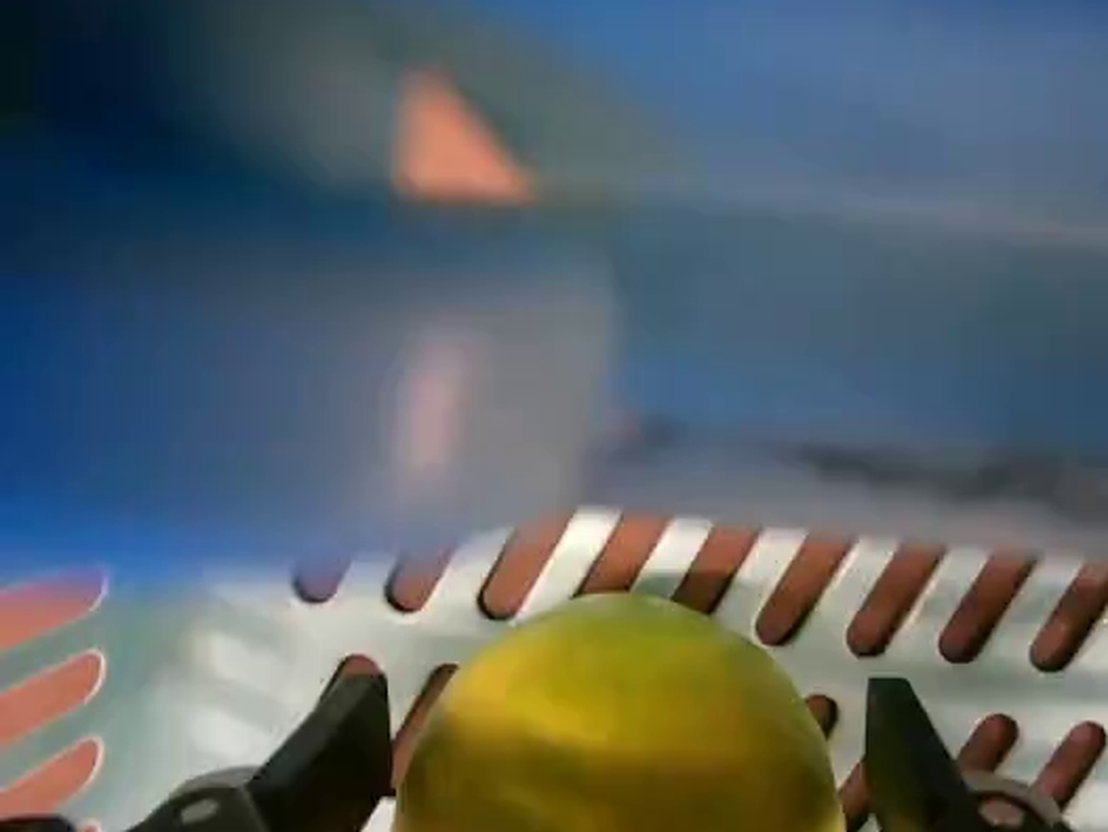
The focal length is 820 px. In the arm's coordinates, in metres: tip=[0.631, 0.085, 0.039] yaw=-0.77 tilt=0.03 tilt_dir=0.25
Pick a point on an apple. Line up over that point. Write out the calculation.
Apple: at (618, 763)
Going straight down, the gripper lands at: (634, 685)
Error right in the picture: about -0.001 m
Error up in the picture: about 0.001 m
Picture right, in the arm's axes = (cos(yaw), sin(yaw)) = (cos(-0.77), sin(-0.77)) = (0.718, -0.696)
Picture up, in the arm's axes = (-sin(yaw), cos(yaw)) = (0.696, 0.718)
Move = error right * picture right + error up * picture up = -0.001 * (0.718, -0.696) + 0.001 * (0.696, 0.718) = (0.000, 0.001) m
Goal = tip + move = (0.631, 0.085) + (0.000, 0.001) = (0.631, 0.086) m
Length of the move = sqrt(0.000^2 + 0.001^2) = 0.001 m
Lined up before moving (within 0.02 m)? 0.001 < 0.02, so yes
